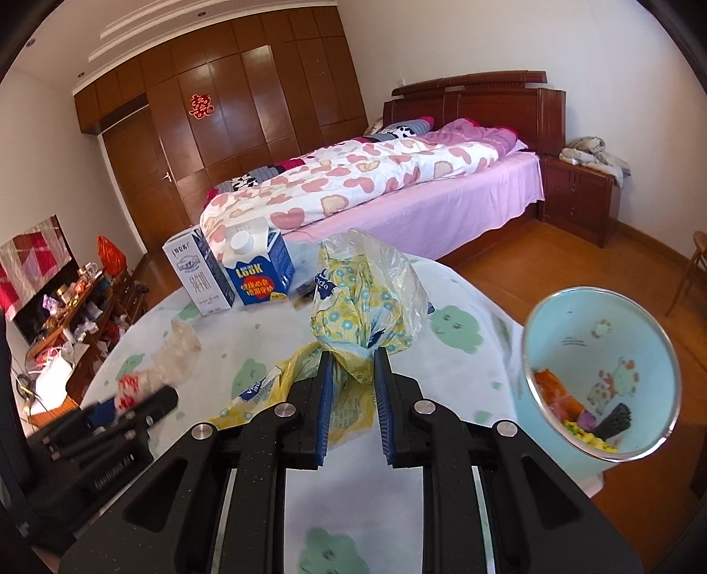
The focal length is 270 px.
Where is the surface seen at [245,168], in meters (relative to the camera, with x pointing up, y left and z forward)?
(1.494, 1.285, 2.941)

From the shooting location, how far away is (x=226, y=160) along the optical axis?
2784mm

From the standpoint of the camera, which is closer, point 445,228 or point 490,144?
point 445,228

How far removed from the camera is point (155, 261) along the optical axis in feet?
9.53

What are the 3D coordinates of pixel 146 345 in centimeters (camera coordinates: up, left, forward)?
(-9.1, 32.9, 34.4)

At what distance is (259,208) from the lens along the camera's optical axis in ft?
3.19

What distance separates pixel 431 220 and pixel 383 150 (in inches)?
23.33

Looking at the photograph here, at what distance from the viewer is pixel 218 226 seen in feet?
3.11

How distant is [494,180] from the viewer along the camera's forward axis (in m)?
1.18

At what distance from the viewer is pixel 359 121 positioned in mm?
3321

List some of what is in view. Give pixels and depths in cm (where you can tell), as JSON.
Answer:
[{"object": "yellow flowered plastic bag", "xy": [363, 305], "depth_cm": 13.3}, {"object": "light blue trash bin", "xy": [601, 371]}]

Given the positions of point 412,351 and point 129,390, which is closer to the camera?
point 129,390

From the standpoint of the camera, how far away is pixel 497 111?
148.9 cm

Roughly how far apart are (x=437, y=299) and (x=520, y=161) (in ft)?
5.08

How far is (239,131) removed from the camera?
2689 mm

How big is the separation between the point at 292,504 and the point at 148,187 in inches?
158.74

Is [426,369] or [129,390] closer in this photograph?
[129,390]

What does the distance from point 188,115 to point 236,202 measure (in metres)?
2.40
